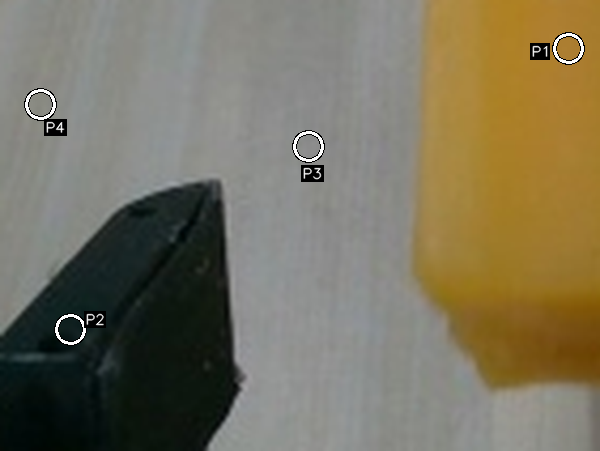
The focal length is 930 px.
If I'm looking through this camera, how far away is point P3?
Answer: 24.1 cm
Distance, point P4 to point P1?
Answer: 19.7 cm
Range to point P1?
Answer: 9.7 cm
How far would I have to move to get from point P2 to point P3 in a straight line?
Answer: 16.9 cm
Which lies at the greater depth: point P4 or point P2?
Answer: point P4
